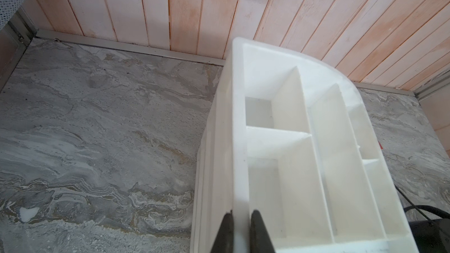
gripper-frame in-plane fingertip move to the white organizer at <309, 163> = Right by 0.060 m, down by 0.025 m.
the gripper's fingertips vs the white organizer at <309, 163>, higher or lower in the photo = Lower.
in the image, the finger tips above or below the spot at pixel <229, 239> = Above.
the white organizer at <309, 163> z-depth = 0.168 m.
